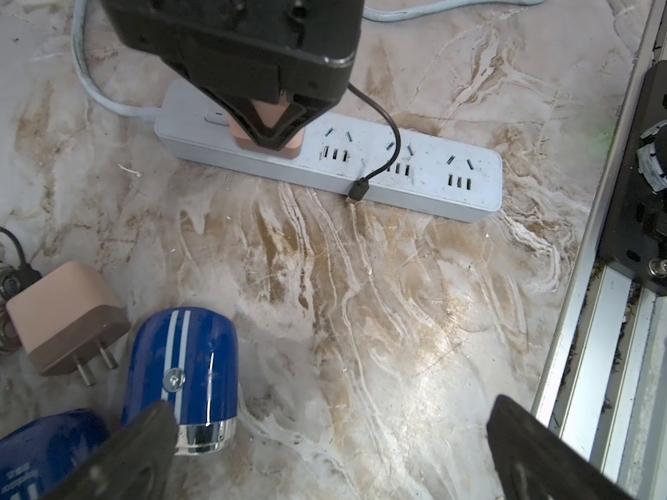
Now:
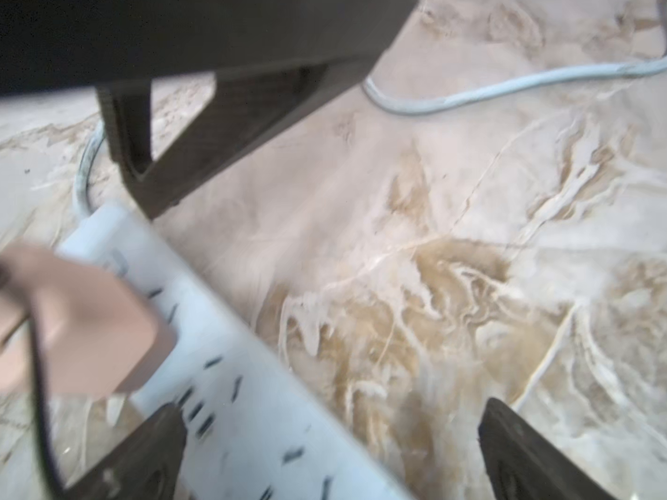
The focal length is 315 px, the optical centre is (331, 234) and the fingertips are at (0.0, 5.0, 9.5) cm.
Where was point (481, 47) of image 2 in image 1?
out of view
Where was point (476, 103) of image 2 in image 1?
[424, 13]
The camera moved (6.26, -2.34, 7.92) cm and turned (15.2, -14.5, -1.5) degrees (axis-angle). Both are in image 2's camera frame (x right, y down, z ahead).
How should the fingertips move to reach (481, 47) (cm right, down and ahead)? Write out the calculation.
In image 1: out of view, so can't triangulate
Estimated depth ≈ 23.7 cm
Right of the camera ≈ 11.3 cm
Down from the camera ≈ -13.3 cm
Offset = (right, down, depth) − fingertips = (11.3, -13.3, 23.7) − (0.0, 5.0, 9.5) = (11.3, -18.3, 14.2) cm
Between the fingers? no
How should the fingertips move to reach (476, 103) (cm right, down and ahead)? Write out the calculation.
In image 1: (424, 13)
Lens distortion: small
Corrected for the turn = (424, 13) rotated by (-15.2, 14.5, 1.5) degrees = (504, 108)
Parallax in x = 504 − 476 = 28 px
Pixels from centre = 504 − 331 = 173 px
Depth = (focal length × move right − pixels from centre × move ahead) ÷ parallax = (315 × 6.26 − 173 × 7.92) ÷ 28 = (1971.9 − 1370.16) ÷ 28 = 601.74 ÷ 28 = 21.5 cm
Right of the camera ≈ 9.9 cm
Down from the camera ≈ -8.4 cm
Offset = (right, down, depth) − fingertips = (9.9, -8.4, 21.5) − (0.0, 5.0, 9.5) = (9.9, -13.4, 12.0) cm
Between the fingers? no
